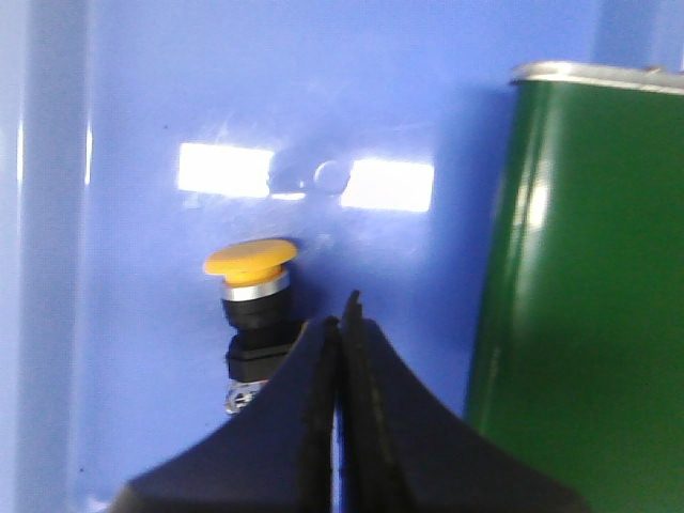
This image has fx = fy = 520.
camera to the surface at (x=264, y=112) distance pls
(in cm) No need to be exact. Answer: ~23 centimetres
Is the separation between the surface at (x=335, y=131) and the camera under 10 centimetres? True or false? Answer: false
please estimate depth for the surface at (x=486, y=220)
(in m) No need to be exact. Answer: ~0.24 metres
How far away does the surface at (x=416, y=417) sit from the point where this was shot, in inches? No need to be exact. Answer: ~3 inches
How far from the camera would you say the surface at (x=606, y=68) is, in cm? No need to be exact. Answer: ~17 centimetres
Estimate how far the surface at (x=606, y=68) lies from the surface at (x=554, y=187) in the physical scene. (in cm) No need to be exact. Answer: ~4 centimetres
